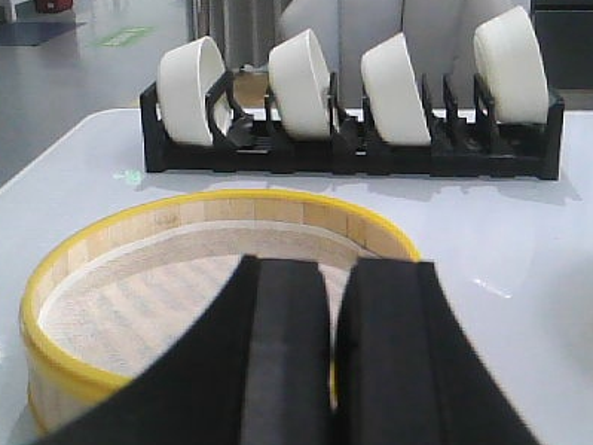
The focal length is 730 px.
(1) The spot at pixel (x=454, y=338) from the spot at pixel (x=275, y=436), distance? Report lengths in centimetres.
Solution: 3 cm
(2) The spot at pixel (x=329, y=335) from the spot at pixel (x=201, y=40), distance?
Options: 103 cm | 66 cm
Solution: 66 cm
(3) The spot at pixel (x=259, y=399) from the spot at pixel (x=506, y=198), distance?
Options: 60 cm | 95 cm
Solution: 60 cm
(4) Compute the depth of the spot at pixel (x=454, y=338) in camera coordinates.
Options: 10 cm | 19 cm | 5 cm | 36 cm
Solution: 10 cm
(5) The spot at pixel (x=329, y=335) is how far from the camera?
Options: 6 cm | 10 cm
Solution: 10 cm
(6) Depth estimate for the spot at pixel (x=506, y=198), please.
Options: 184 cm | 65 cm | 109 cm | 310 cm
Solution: 65 cm
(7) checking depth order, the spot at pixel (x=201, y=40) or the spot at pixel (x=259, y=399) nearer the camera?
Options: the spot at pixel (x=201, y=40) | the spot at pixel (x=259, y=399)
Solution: the spot at pixel (x=259, y=399)
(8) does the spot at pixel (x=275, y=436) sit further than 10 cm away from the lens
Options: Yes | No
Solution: No
